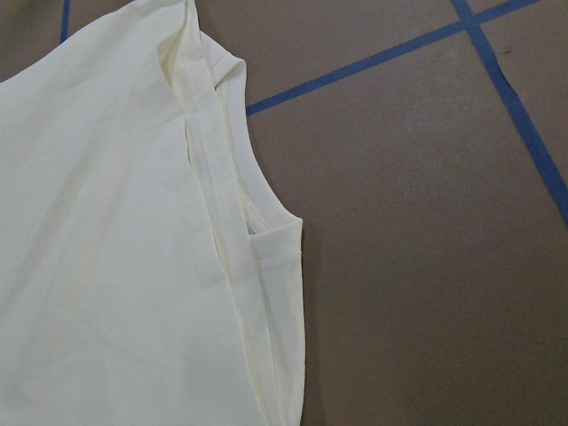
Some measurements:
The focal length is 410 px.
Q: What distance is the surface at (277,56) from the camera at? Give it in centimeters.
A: 36.0cm
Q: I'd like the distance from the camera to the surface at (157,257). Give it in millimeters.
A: 321mm
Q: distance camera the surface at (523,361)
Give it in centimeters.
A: 21.7cm
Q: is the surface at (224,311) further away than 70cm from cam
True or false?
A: False
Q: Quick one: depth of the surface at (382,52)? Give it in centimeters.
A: 32.2cm
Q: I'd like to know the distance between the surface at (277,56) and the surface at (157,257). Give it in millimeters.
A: 200mm
